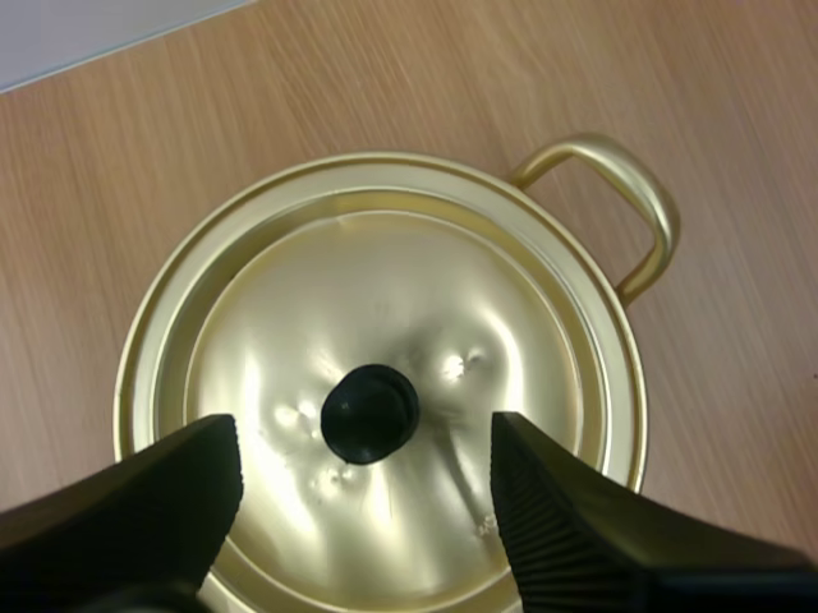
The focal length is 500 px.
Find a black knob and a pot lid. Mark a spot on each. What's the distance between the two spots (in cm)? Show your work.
Black knob: pixel (370, 415), depth ≈ 13.9 cm
Pot lid: pixel (382, 287), depth ≈ 17.0 cm
Gap in the image plane ≈ 3.7 cm
Depth gap = 17.0 − 13.9 = 3.1 cm
Total distance = √(gap in the image plane² + depth gap²) = √(3.7² + 3.1²) = 4.8 cm
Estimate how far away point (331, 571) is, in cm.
15.6
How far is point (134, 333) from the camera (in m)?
0.17
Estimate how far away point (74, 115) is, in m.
0.25
